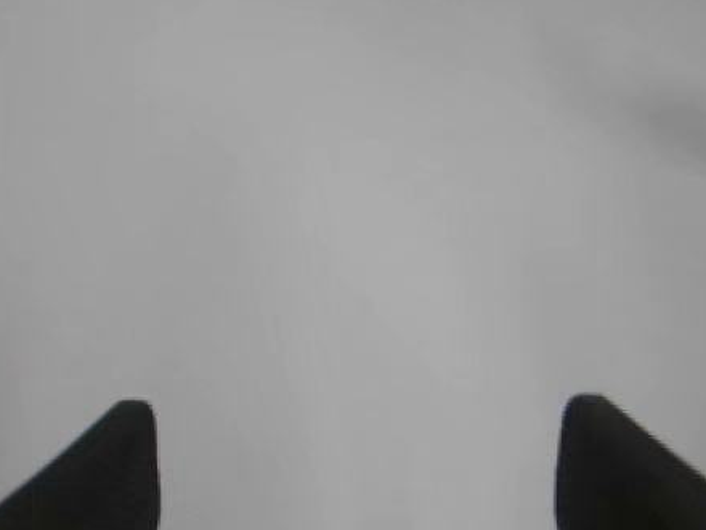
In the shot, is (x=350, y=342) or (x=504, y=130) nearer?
(x=350, y=342)

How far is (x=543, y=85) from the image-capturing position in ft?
1.774

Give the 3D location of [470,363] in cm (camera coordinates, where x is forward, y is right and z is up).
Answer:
(40.1, 5.9, -4.9)

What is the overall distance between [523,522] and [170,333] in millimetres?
199

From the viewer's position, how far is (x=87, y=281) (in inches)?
17.53

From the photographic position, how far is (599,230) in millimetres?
454

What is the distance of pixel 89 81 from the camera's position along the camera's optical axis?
0.564 meters

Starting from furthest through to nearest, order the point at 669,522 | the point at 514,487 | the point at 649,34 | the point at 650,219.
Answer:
the point at 649,34
the point at 650,219
the point at 514,487
the point at 669,522

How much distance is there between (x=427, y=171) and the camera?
1.611 feet

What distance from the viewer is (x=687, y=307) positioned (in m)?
0.419

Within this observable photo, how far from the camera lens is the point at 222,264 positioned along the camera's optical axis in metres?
0.449

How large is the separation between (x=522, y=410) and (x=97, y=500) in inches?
12.28

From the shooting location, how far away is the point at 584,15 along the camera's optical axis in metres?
0.592

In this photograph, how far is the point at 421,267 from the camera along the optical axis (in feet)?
1.451

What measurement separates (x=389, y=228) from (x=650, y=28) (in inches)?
10.85

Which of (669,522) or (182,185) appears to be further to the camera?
(182,185)

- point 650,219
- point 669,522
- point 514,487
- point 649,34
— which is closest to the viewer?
point 669,522

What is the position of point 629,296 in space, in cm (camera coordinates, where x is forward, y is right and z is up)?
(42.4, 14.7, -1.6)

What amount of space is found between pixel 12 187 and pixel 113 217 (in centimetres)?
7.6

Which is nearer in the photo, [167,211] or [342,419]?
[342,419]

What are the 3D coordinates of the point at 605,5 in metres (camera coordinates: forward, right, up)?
(0.598, 0.192, 0.198)

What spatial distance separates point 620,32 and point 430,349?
312mm

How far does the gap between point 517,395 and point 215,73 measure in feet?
1.057
